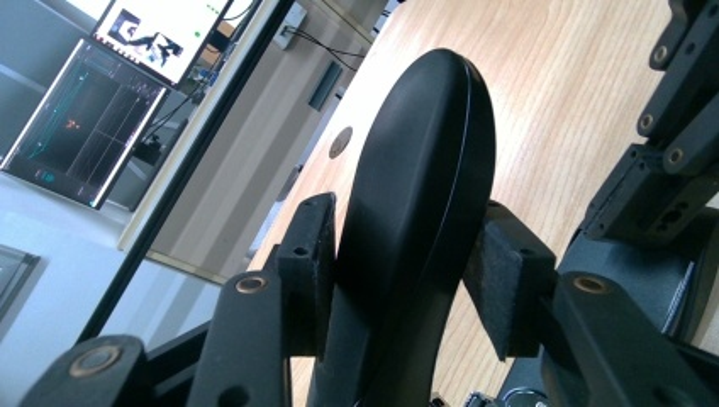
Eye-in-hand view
<question>How far back from the point at (551, 243) is the point at (122, 214) along the optical axis? Answer in m.</question>
<answer>1.542m.</answer>
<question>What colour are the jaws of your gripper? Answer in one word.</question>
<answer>Black</answer>
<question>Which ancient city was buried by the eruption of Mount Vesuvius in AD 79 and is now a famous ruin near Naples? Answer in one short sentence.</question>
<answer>The city was Pompeii.</answer>
<question>distance between the spot at (424, 195) and the point at (551, 243)? Answer in m.</question>
<answer>0.144m.</answer>
<question>Estimate the camera's range to the point at (533, 243). Answer in m.</question>
<answer>0.077m.</answer>
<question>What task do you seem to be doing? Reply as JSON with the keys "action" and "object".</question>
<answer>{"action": "gripping", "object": "long black object with a rounded end"}</answer>
<question>At what distance from the camera does the spot at (424, 195) appear? Answer in m.</question>
<answer>0.080m.</answer>
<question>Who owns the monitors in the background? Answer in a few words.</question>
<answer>Can't tell from the photo.</answer>
